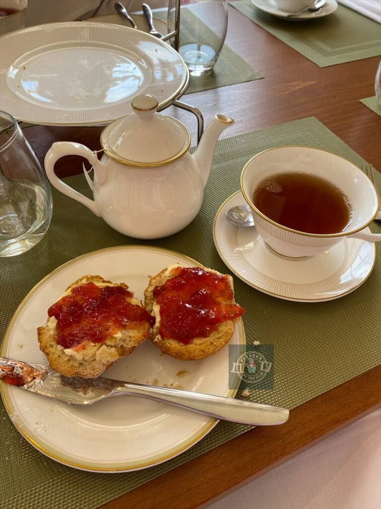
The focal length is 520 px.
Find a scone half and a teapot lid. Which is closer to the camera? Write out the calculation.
Scone half: at (93, 327), depth: about 41.2 cm
Teapot lid: at (145, 136), depth: about 46.0 cm
Comparison: 41.2 < 46.0
Answer: scone half
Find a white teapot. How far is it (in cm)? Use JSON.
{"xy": [144, 171], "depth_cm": 46.4}
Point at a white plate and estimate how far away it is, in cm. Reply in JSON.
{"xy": [289, 272], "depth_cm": 49.3}
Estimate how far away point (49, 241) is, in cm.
52.8
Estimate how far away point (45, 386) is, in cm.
40.7
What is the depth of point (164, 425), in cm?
39.4
